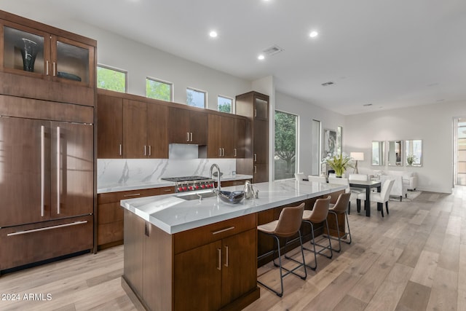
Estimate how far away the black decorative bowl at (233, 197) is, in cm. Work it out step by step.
Opposite edges: (218, 195), (244, 195)
Actual size ≈ 24.7 cm
Size in pixels = 244 − 218 = 26 px
Focal length ≈ 220 px
Depth = focal length × actual size / size in pixels = 220 × 24.7 / 26 = 209.0 cm
